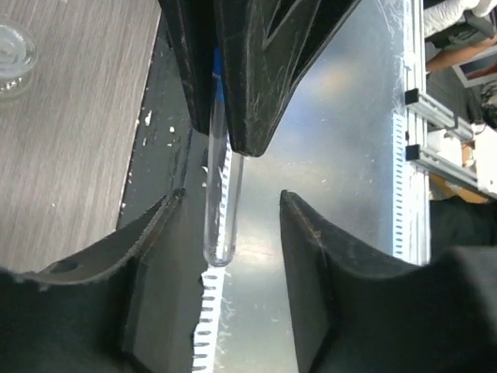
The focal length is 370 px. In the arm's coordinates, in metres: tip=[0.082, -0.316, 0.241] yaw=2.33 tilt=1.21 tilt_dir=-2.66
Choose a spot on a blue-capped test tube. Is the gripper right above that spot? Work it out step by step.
Blue-capped test tube: at (226, 164)
Going straight down, the gripper lands at: (87, 220)
Gap right in the picture ≈ -0.016 m, after correcting for the viewing angle (in raw pixels, the point is right of the landing spot)
Gap up in the picture ≈ 0.007 m
Picture right, in the arm's axes = (cos(yaw), sin(yaw)) = (cos(2.33), sin(2.33)) = (-0.688, 0.725)
Picture up, in the arm's axes = (-sin(yaw), cos(yaw)) = (-0.725, -0.688)
Move = gap right × picture right + gap up × picture up = -0.016 × (-0.688, 0.725) + 0.007 × (-0.725, -0.688) = (0.006, -0.016) m
Goal = tip + move = (0.082, -0.316) + (0.006, -0.016) = (0.088, -0.332) m
Length of the move = √(0.006² + (-0.016)²) = 0.017 m
Lined up (within 0.02 m)? 0.017 < 0.02, so yes
